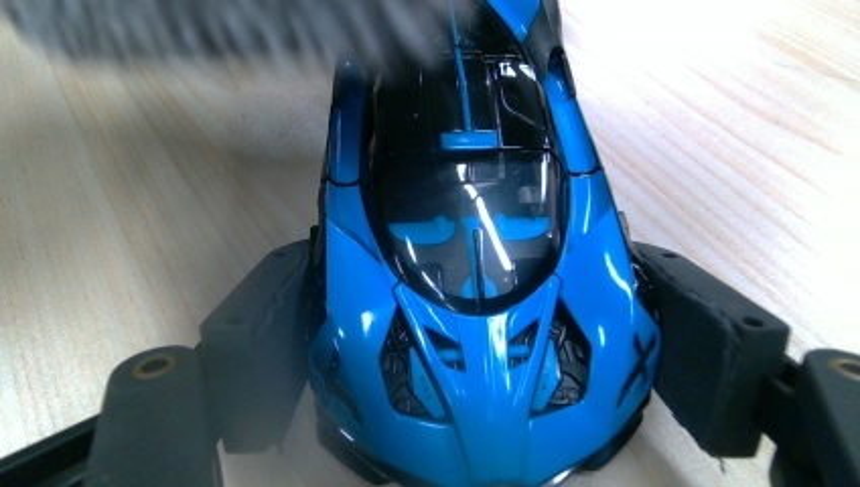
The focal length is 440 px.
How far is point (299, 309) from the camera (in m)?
0.078
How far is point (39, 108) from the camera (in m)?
0.145
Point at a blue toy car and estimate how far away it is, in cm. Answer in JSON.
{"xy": [485, 331], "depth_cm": 7.0}
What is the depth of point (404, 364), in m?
0.070
